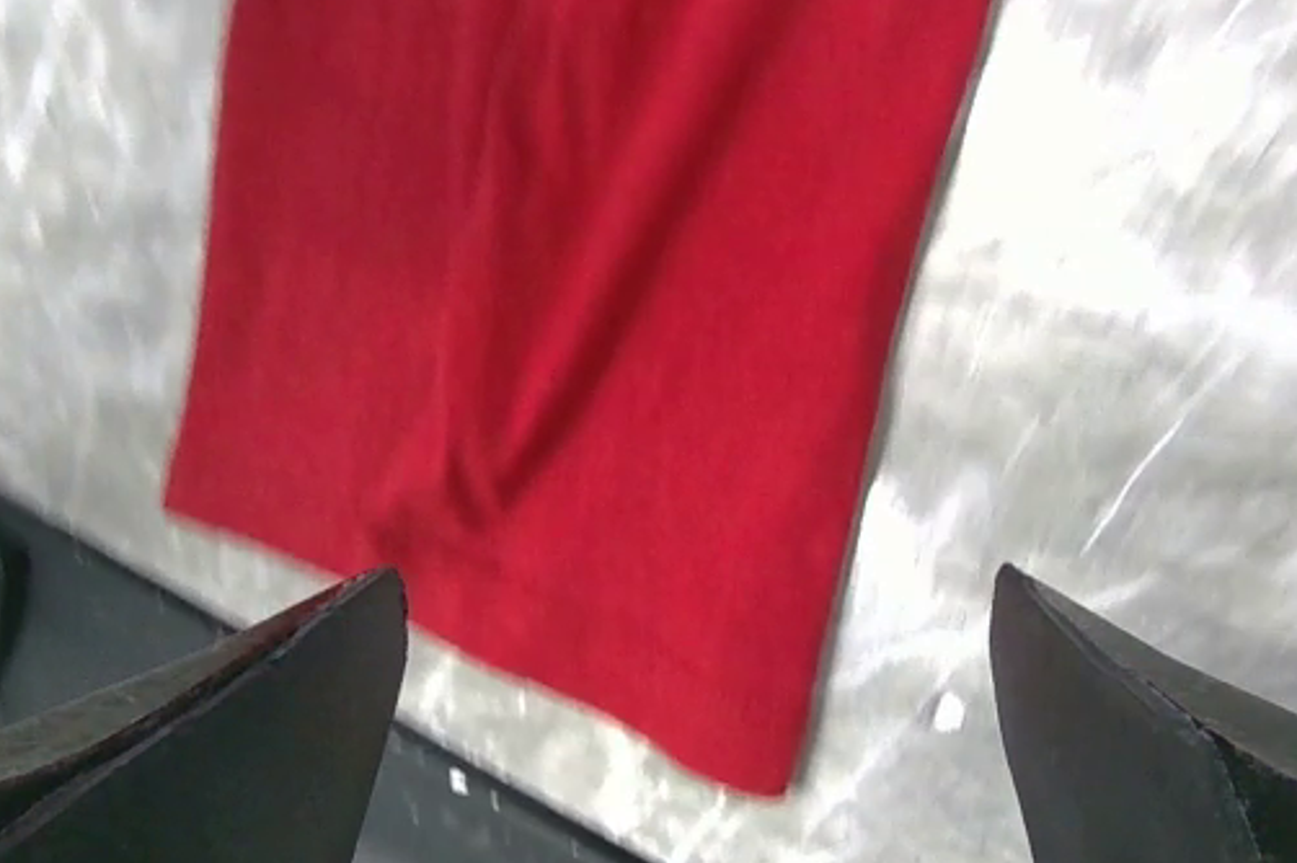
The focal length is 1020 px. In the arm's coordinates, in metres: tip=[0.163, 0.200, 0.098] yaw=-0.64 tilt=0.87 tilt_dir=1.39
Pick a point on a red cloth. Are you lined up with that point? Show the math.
Red cloth: pixel (585, 127)
Spot straight below the gripper: (899, 510)
Offset right in the image ≈ -0.078 m
Offset up in the image ≈ 0.090 m
Image right, in the arm's axes = (cos(yaw), sin(yaw)) = (cos(-0.64), sin(-0.64)) = (0.802, -0.597)
Image up, in the arm's axes = (-sin(yaw), cos(yaw)) = (0.597, 0.802)
Move = offset right × image right + offset up × image up = -0.078 × (0.802, -0.597) + 0.090 × (0.597, 0.802) = (-0.009, 0.119) m
Target = tip + move = (0.163, 0.200) + (-0.009, 0.119) = (0.154, 0.319) m
Distance to move = √((-0.009)² + 0.119²) = 0.119 m
Lined up (within 0.02 m)? 0.119 ≥ 0.02, so no
